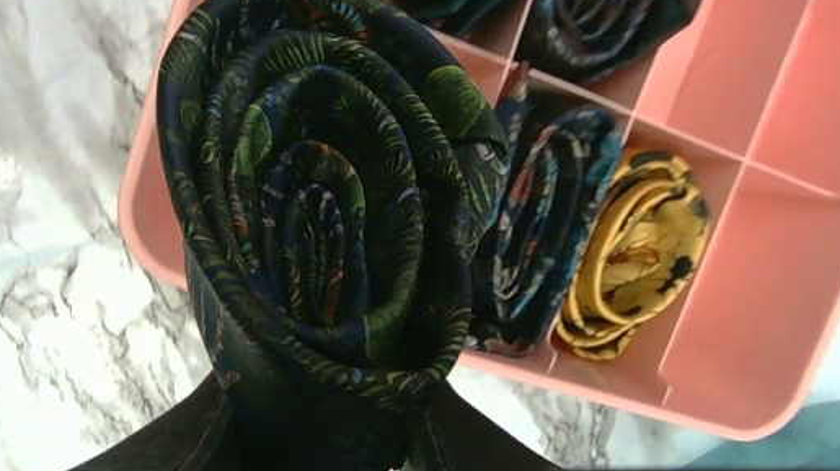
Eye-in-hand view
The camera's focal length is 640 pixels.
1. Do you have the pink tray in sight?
Yes
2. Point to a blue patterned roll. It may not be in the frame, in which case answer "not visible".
550,224
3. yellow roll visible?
Yes
